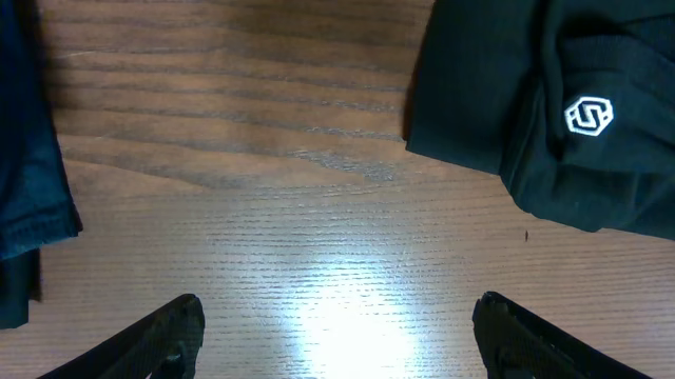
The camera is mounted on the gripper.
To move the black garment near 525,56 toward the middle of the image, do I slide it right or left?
left

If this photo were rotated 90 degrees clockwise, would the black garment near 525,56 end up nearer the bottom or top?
bottom

